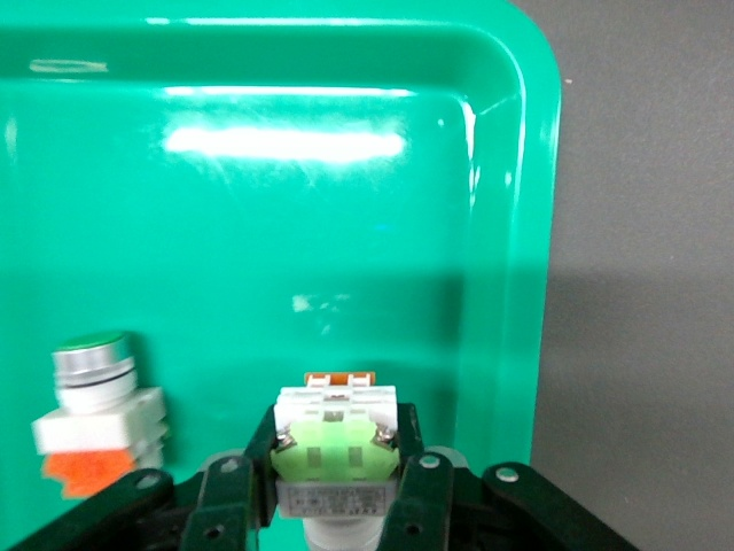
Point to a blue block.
not in frame
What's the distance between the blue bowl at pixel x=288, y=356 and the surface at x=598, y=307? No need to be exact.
not visible
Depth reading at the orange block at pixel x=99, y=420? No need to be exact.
0.18 m
